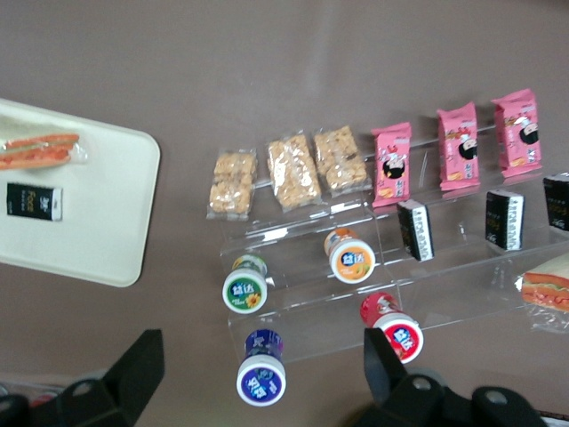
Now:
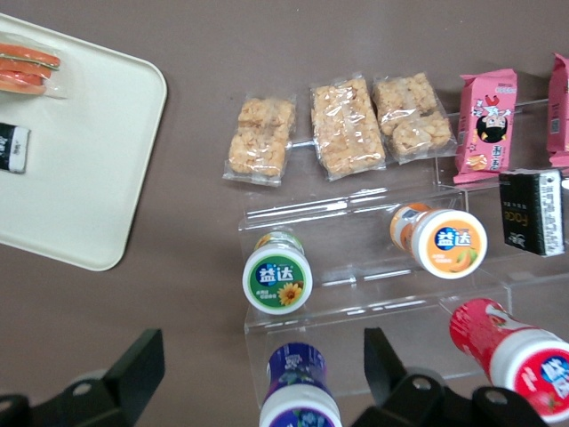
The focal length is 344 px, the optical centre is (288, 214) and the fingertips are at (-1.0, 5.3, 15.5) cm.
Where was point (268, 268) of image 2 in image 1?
[237, 285]
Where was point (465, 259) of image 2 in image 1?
[362, 270]
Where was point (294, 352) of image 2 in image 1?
[260, 335]
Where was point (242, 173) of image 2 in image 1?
[220, 213]
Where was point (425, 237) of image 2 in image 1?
[335, 259]
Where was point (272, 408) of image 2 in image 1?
[243, 369]
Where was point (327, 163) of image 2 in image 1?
[280, 200]
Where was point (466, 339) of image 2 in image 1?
[365, 319]
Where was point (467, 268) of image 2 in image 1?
[363, 276]
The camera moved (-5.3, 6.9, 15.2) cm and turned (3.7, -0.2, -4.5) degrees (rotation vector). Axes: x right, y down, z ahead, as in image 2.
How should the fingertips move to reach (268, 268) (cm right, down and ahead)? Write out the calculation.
Match in image 1: (237, 285)
Lens distortion: small
With the camera's turn undone = (237, 285) rotated by (-3.7, 0.2, 4.5) degrees = (231, 304)
Disparity in x = 231 - 268 = -37 px
Pixels from centre = 231 - 288 = -57 px
Depth = (focal length * move right - pixels from centre * move ahead) / disparity = (344 * (-5.3) - (-57) * 15.2) / (-37) = (-1823.2 - (-866.4)) / (-37) = -956.8 / (-37) = 25.9 cm
Right of the camera = (x - centre x) * depth / focal length = (268 - 288) * 25.9 / 344 = -1.5 cm
Down from the camera = (y - centre y) * depth / focal length = (268 - 214) * 25.9 / 344 = 4.1 cm
From the fingertips = (right, down, depth) - fingertips = (-1.5, 4.1, 25.9) - (-1.0, 5.3, 15.5) = (-0.5, -1.2, 10.4) cm
Would the fingertips close on that exact spot? no
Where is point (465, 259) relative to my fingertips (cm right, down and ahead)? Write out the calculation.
Match in image 1: (362, 270)
Lens distortion: small
With the camera's turn undone = (362, 270) rotated by (-3.7, 0.2, 4.5) degrees = (359, 299)
Disparity in x = 359 - 465 = -106 px
Pixels from centre = 359 - 288 = 71 px
Depth = (focal length * move right - pixels from centre * move ahead) / disparity = (344 * (-5.3) - 71 * 15.2) / (-106) = (-1823.2 - 1079.2) / (-106) = -2902.4 / (-106) = 27.4 cm
Right of the camera = (x - centre x) * depth / focal length = (465 - 288) * 27.4 / 344 = 14.1 cm
Down from the camera = (y - centre y) * depth / focal length = (259 - 214) * 27.4 / 344 = 3.6 cm
From the fingertips = (right, down, depth) - fingertips = (14.1, 3.6, 27.4) - (-1.0, 5.3, 15.5) = (15.1, -1.7, 11.9) cm
Would the fingertips close on that exact spot? no
